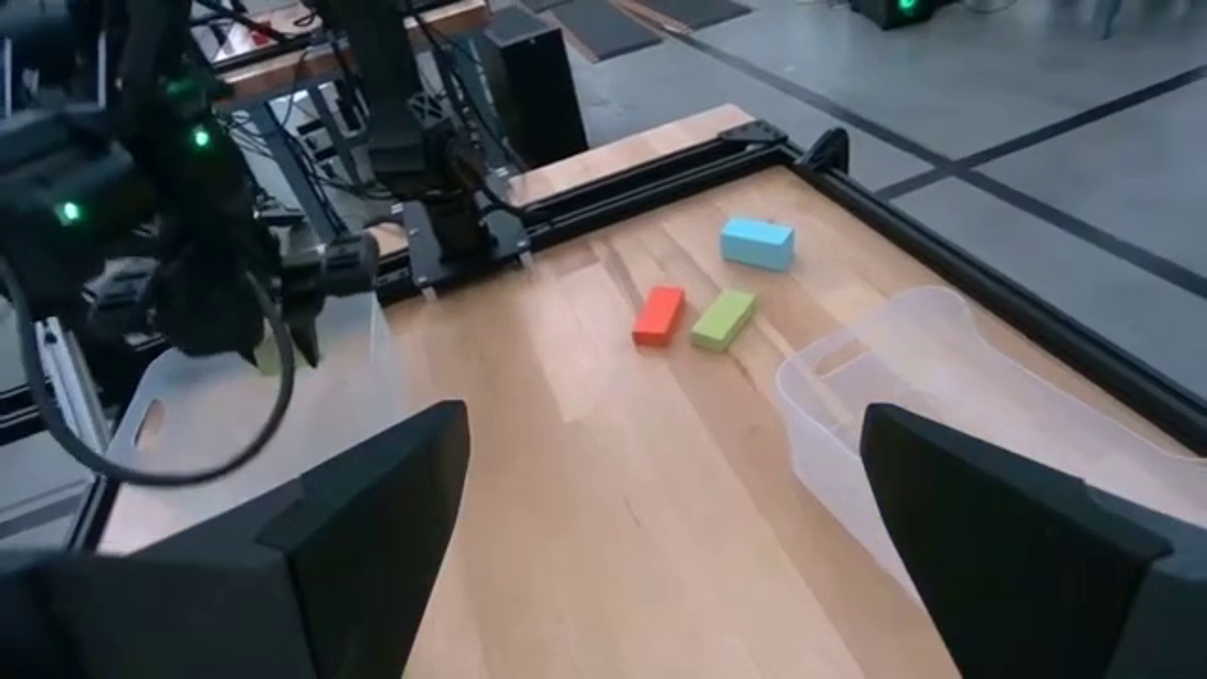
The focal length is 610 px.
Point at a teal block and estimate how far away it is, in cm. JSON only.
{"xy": [757, 242], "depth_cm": 54.0}
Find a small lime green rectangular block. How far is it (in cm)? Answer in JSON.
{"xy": [730, 310], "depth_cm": 50.1}
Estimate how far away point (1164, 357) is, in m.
1.371
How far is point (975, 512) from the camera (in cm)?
7.7
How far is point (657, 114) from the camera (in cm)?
286.2
